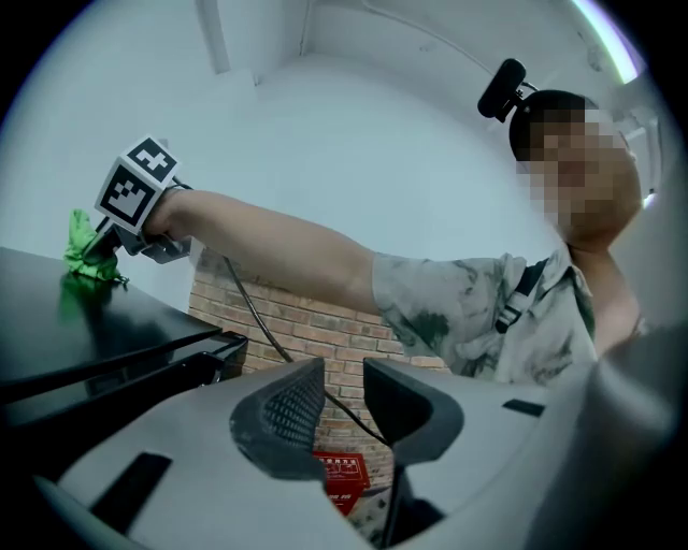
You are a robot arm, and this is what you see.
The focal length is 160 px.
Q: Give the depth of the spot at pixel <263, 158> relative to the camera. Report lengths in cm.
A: 50.0 cm
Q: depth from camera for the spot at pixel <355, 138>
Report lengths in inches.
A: 23.2 in
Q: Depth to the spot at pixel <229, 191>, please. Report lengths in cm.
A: 46.3 cm
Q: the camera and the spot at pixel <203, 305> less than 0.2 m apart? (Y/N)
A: N
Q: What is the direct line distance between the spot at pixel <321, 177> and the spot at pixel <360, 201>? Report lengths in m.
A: 0.167 m
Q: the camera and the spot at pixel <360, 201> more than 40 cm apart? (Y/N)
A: Y
